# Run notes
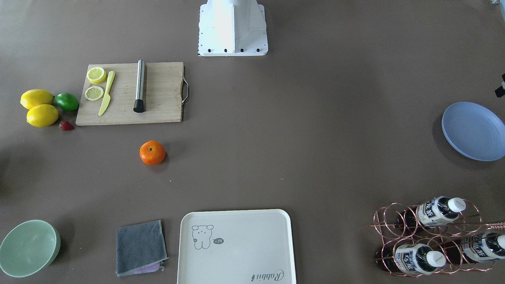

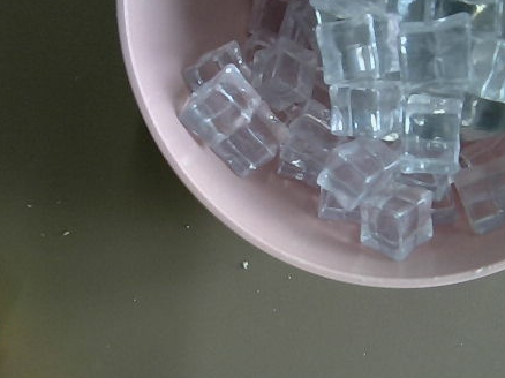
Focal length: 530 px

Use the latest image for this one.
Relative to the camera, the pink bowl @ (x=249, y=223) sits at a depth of 20.3 centimeters.
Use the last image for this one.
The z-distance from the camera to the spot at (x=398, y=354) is 30.4 centimeters.
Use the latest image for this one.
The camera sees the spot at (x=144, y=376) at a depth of 31.0 centimeters.
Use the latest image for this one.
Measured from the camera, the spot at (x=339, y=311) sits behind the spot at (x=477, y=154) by 8.0 centimeters.
